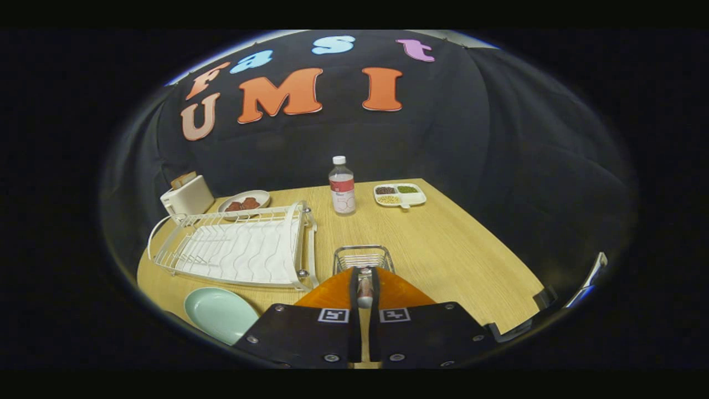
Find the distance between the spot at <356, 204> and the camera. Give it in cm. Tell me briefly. Approximately 56.5 centimeters.
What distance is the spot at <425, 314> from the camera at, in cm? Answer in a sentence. The spot at <425, 314> sits about 6.8 centimeters away.
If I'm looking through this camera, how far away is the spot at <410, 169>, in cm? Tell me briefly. Close to 74.9 centimeters.
